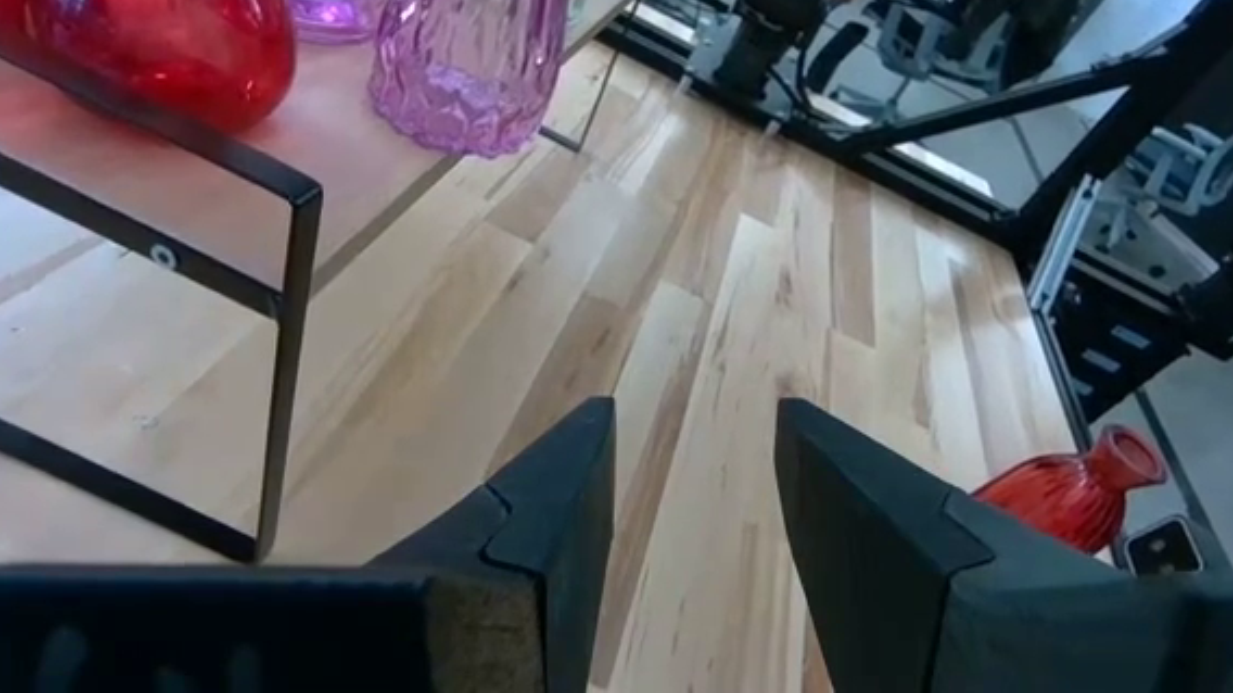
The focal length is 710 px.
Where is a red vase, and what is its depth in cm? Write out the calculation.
Location: (1062, 489)
Endpoints: (1056, 455), (1102, 547)
Size in pixels = √((1102 - 1056)² + (547 - 455)²) = 103 px
True size ≈ 5.5 cm
Depth = focal length · true size / size in pixels = 710 · 5.5 / 103 = 37.9 cm
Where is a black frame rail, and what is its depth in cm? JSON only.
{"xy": [281, 303], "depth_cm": 18.8}
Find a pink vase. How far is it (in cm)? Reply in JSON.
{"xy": [469, 42], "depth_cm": 26.5}
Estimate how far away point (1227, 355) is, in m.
0.806
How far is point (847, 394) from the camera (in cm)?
49.3
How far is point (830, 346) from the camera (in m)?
0.526
